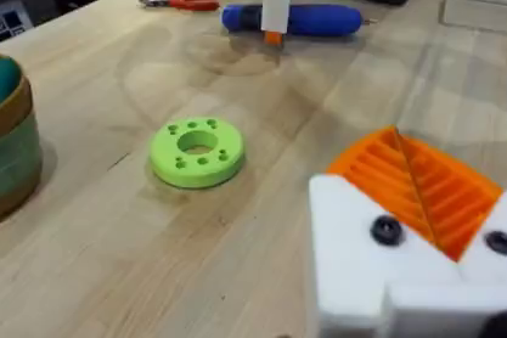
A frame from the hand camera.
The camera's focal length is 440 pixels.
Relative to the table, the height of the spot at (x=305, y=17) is 3 centimetres.
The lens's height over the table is 29 centimetres.
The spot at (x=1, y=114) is 9 centimetres above the table.
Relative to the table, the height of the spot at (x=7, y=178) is 4 centimetres.
